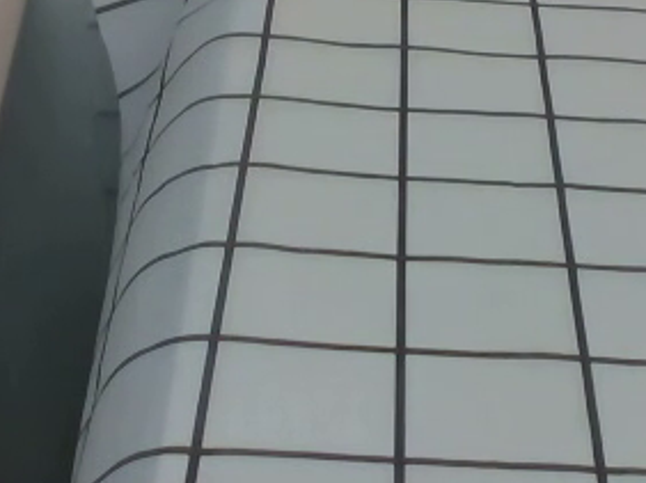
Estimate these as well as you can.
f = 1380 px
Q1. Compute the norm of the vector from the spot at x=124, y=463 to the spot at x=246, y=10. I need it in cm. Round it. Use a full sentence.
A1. The segment joining the spot at x=124, y=463 and the spot at x=246, y=10 has a length of 24 centimetres.

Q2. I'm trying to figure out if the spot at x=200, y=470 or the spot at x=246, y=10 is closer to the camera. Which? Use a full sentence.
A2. Of the spot at x=200, y=470 and the spot at x=246, y=10, the one in front from the camera's view is the spot at x=200, y=470.

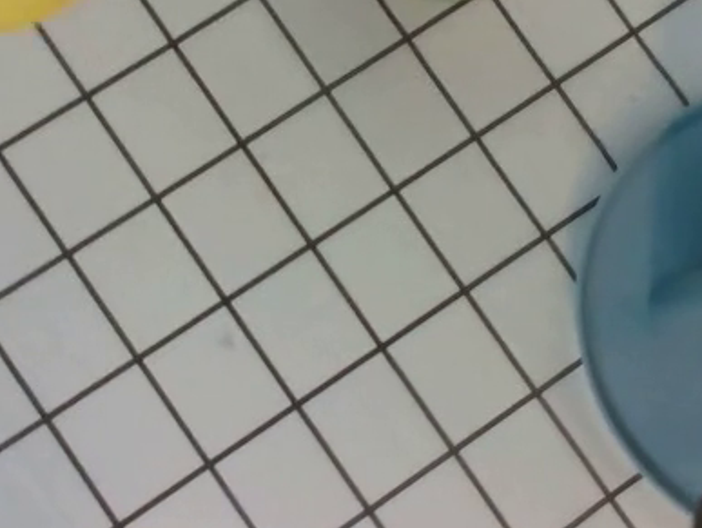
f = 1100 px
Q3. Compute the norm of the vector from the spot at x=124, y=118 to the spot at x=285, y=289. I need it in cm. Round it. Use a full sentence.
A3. The segment joining the spot at x=124, y=118 and the spot at x=285, y=289 has a length of 9 centimetres.

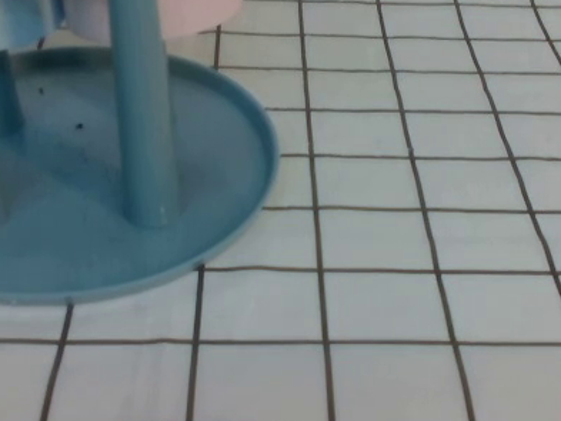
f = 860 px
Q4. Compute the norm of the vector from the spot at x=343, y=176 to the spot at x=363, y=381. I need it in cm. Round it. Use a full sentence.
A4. The segment joining the spot at x=343, y=176 and the spot at x=363, y=381 has a length of 12 centimetres.

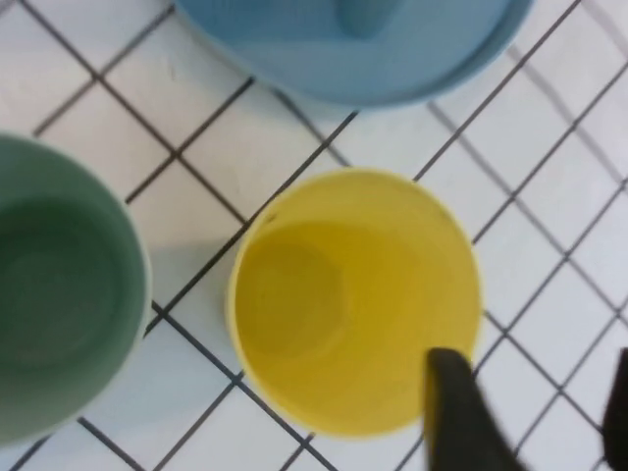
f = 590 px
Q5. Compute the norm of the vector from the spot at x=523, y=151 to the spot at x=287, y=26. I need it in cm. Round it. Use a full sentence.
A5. The segment joining the spot at x=523, y=151 and the spot at x=287, y=26 has a length of 14 centimetres.

